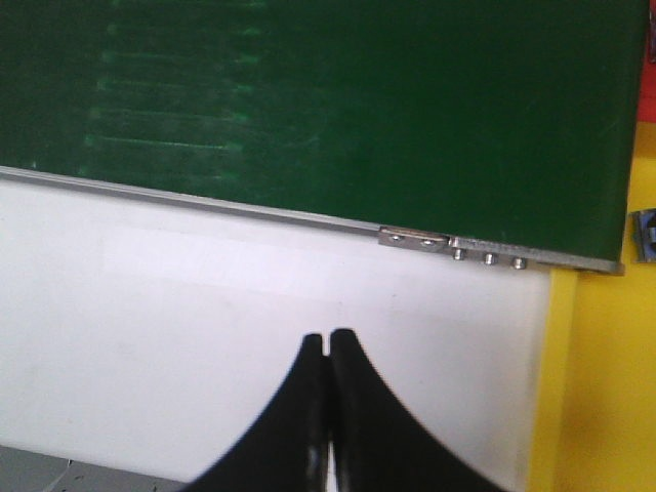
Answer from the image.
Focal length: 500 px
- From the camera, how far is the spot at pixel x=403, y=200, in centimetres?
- 24.0 centimeters.
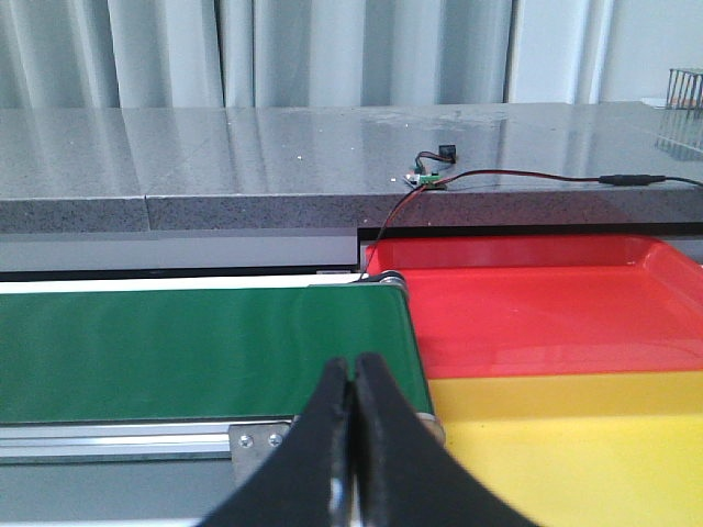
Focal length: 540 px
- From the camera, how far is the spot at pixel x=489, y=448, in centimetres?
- 36.1 centimeters.
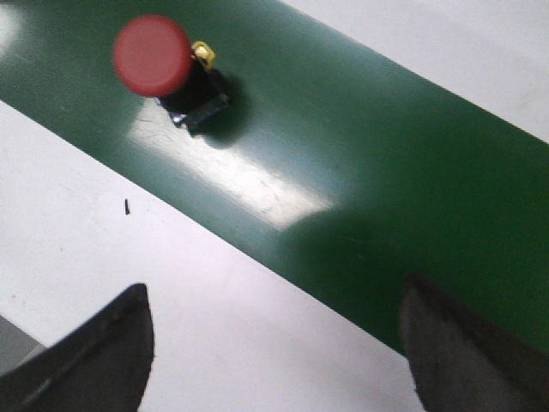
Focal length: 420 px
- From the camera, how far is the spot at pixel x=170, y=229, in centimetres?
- 34.2 centimeters.
